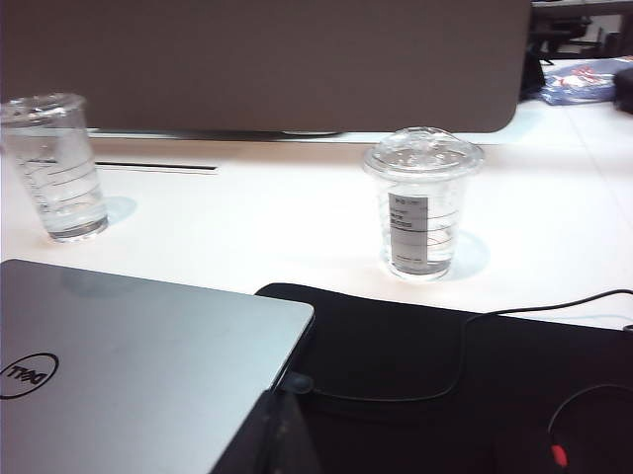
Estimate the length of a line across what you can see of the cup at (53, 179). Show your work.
Actual size ≈ 15.4 cm
Edge pixels: (37, 96), (66, 241)
Size in pixels = √((66 − 37)² + (241 − 96)²) = 148 px
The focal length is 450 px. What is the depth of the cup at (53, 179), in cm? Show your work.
Depth = focal length × actual size / size in pixels = 450 × 15.4 / 148 = 46.8 cm
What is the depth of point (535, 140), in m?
0.687
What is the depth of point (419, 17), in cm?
59.5
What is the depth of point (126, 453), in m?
0.235
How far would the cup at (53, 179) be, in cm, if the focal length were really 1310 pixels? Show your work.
Depth = focal length × actual size / size in pixels = 1310 × 15.4 / 148 = 136.3 cm
